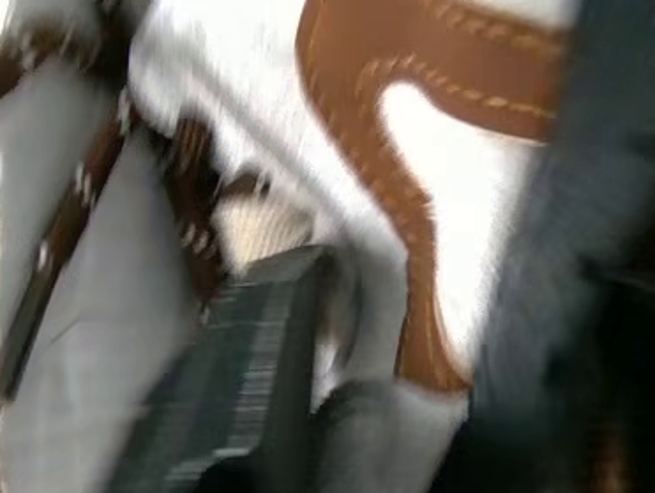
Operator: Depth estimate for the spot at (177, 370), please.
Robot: 7.2 centimetres
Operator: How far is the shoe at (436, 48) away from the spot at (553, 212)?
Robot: 3.0 centimetres
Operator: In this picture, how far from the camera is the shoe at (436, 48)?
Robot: 9.3 centimetres
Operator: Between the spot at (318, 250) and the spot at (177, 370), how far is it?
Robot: 3.4 centimetres
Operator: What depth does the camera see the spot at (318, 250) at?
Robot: 10.0 centimetres
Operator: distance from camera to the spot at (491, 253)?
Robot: 8.9 centimetres
